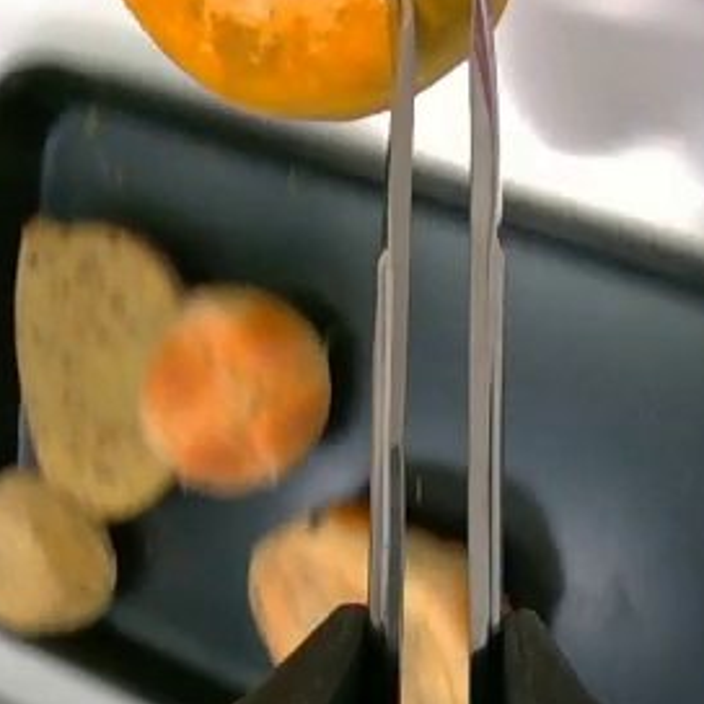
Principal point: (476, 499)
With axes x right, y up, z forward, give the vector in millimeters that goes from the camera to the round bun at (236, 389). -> (-79, 36, 336)
